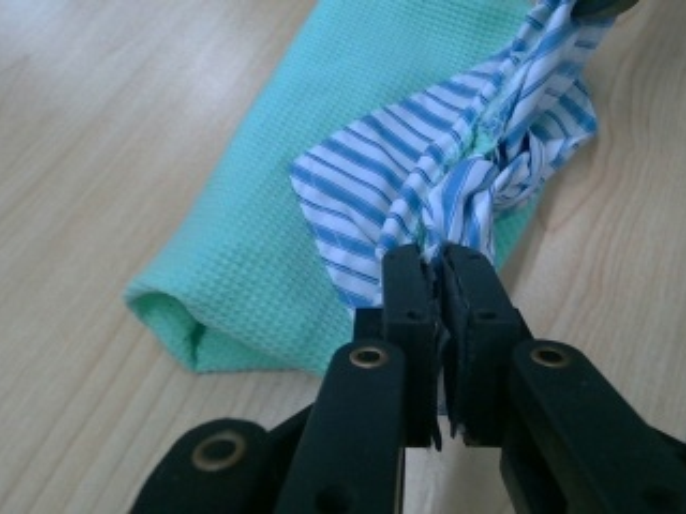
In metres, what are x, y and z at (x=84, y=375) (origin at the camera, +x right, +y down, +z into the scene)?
(-0.090, 0.042, 0.171)

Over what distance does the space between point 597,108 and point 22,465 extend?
0.771 feet

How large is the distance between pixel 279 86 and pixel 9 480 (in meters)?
0.16

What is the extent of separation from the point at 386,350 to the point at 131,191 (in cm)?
16.6

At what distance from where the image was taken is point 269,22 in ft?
0.74

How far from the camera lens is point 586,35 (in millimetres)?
126

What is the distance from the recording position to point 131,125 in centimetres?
21.9

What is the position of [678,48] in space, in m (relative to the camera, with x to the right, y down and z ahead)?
(0.127, -0.079, 0.165)

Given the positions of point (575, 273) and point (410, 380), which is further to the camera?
point (575, 273)

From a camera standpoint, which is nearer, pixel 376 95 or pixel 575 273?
pixel 575 273

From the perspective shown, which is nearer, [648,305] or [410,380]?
[410,380]

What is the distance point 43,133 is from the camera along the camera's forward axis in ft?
0.76

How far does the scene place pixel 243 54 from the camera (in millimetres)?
221

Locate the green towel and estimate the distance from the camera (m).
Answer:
(281, 238), 0.153 m

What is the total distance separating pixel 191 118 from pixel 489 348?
0.18 m

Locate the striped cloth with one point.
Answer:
[431,180]

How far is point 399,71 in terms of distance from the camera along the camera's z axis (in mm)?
177

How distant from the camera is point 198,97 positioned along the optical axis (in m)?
0.22

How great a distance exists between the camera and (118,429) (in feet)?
0.52
